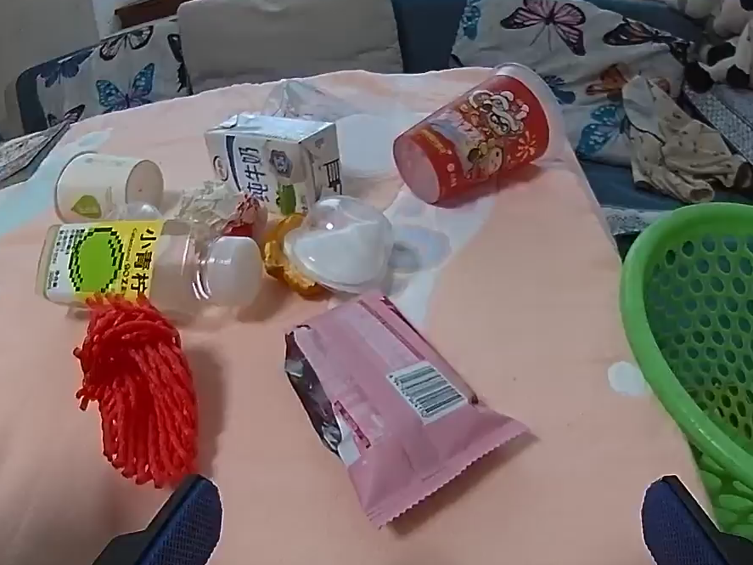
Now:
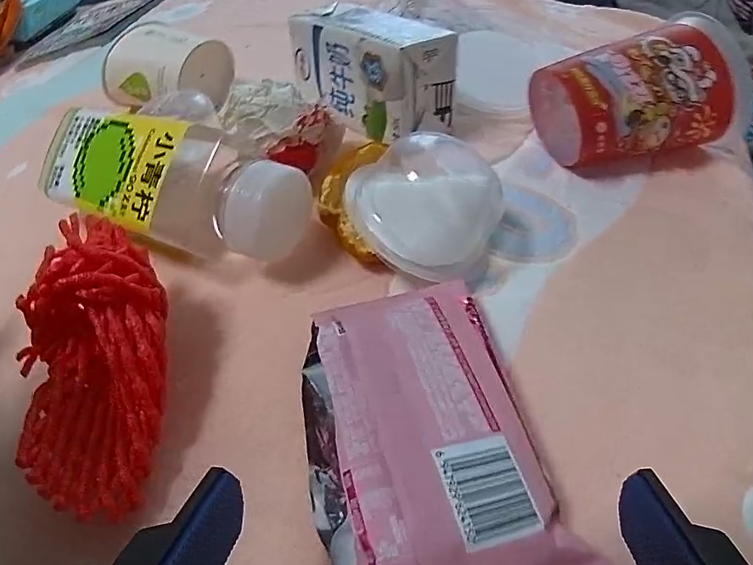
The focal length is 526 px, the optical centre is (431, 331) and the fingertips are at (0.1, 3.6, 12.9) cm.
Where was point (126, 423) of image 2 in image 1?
[174, 419]
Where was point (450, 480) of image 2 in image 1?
[402, 387]
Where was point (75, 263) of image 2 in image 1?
[117, 318]
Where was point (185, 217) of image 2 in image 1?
[175, 286]
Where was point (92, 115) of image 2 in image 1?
[74, 227]
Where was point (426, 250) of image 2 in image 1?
[349, 274]
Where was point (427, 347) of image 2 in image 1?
[367, 326]
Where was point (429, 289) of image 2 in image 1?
[357, 297]
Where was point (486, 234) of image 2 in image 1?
[386, 259]
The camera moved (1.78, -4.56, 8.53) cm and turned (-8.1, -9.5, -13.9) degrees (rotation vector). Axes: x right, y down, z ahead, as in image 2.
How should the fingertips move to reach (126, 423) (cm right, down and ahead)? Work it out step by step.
In image 1: (174, 419)
Lens distortion: noticeable, but triangulation still works here
Corrected for the turn = (174, 419) rotated by (8.1, 9.5, 13.9) degrees = (272, 292)
Shift in x = 272 - 126 = 146 px
Pixels from centre = 272 - 431 = -159 px
Depth = (focal length × move right - pixels from centre × move ahead) / shift = (526 × 1.78 - (-159) × 8.53) / 146 = (936.28 - (-1356.27)) / 146 = 2292.55 / 146 = 15.7 cm
Right of the camera ≈ -10.5 cm
Down from the camera ≈ 3.2 cm
Offset = (right, down, depth) - fingertips = (-10.5, 3.2, 15.7) - (0.1, 3.6, 12.9) = (-10.6, -0.4, 2.8) cm
Would the fingertips close on that exact spot? no
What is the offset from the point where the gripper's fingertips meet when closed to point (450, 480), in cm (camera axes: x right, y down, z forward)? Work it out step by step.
In image 1: (402, 387)
Lens distortion: small
Corrected for the turn = (402, 387) rotated by (8.1, 9.5, 13.9) degrees = (485, 315)
Shift in y = 315 - 480 = -165 px
Pixels from centre = 315 - 331 = -16 px
Depth = (focal length × move down - pixels from centre × move ahead) / shift = (526 × (-4.56) - (-16) × 8.53) / (-165) = (-2398.56 - (-136.48)) / (-165) = -2262.08 / (-165) = 13.7 cm
Right of the camera = (x - centre x) × depth / focal length = (450 - 431) × 13.7 / 526 = 0.5 cm
Down from the camera = (y - centre y) × depth / focal length = (480 - 331) × 13.7 / 526 = 3.9 cm
Offset = (right, down, depth) - fingertips = (0.5, 3.9, 13.7) - (0.1, 3.6, 12.9) = (0.4, 0.3, 0.8) cm
Would the fingertips close on that exact spot? maybe
